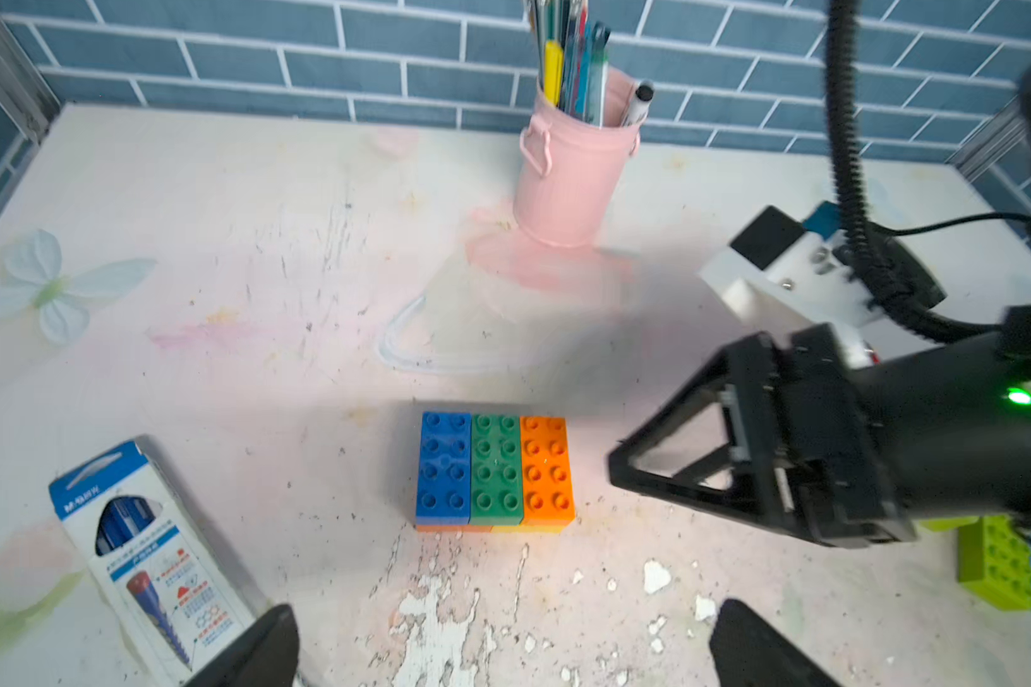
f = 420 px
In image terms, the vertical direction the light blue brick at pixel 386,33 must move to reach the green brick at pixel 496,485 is down.
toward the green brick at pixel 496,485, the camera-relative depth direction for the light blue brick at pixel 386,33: closer
